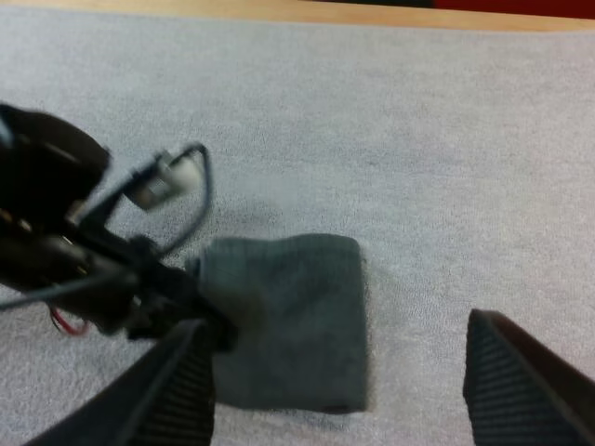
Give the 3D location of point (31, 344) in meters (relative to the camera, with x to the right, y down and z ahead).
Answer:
(-0.238, 0.098, 0.497)

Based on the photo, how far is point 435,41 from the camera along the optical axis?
2.035 ft

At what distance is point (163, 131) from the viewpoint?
606mm

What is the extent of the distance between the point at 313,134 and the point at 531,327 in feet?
0.902

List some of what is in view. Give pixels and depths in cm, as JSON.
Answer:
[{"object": "folded towel", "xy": [289, 307], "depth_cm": 48.2}]

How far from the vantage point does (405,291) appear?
0.476 m

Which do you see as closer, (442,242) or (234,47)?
(442,242)

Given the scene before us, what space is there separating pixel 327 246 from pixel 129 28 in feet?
1.318

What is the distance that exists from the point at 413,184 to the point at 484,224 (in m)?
0.075

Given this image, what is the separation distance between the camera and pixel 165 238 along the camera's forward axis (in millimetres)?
535

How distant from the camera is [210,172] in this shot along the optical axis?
21.72 inches

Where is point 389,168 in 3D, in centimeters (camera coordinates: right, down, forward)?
(8.1, -6.1, 54.3)

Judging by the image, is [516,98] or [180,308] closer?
[180,308]

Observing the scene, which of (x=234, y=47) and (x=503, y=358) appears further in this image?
(x=234, y=47)

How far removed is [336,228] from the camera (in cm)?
51.7

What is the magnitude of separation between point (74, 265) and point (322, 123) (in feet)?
0.998

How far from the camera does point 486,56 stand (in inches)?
23.61

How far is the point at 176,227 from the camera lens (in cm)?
54.1
